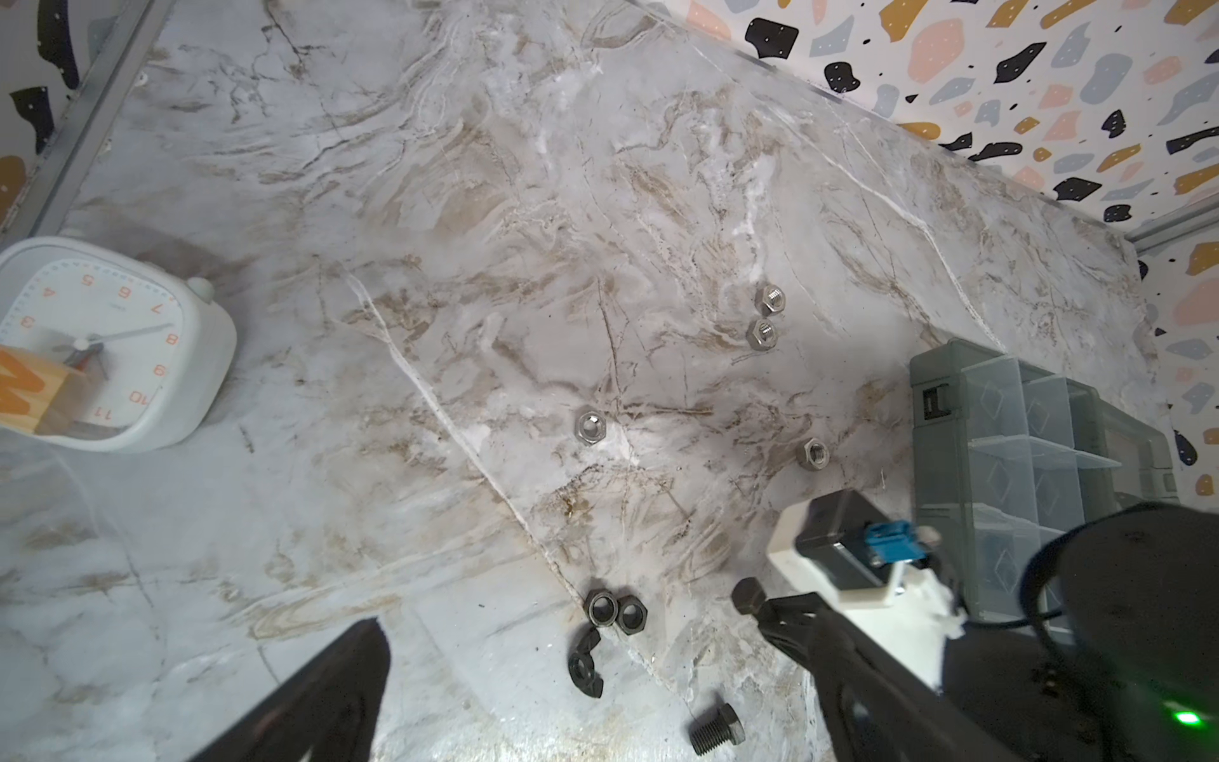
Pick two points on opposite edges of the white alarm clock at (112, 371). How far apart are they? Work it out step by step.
Real span ≈ 9.2 cm
Edges: (108, 450), (120, 255)
Span in pixels = sqrt((120 - 108)^2 + (450 - 255)^2) = 195 px
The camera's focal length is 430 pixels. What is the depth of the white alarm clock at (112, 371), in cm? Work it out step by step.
Distance = focal length * real span / span in pixels = 430 * 9.2 / 195 = 20.3 cm
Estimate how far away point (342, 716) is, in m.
0.08
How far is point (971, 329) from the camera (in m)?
0.47
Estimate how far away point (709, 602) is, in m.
0.32
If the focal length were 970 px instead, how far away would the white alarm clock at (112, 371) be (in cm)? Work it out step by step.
Distance = focal length * real span / span in pixels = 970 * 9.2 / 195 = 45.8 cm
